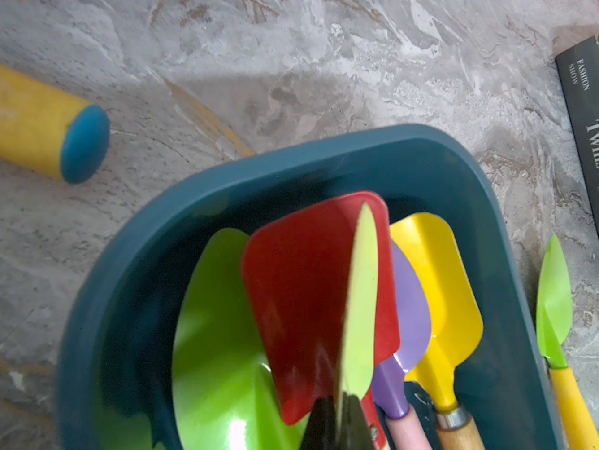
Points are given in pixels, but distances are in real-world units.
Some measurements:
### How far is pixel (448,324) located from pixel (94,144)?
176 millimeters.

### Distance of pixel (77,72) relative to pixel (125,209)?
51 millimeters.

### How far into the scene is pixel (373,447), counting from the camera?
67 millimeters.

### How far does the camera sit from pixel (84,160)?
105 millimeters.

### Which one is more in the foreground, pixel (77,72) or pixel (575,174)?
Pixel (77,72).

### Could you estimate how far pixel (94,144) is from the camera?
107 millimeters.

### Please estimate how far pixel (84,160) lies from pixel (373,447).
114 millimeters.

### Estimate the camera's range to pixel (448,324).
160 millimeters.

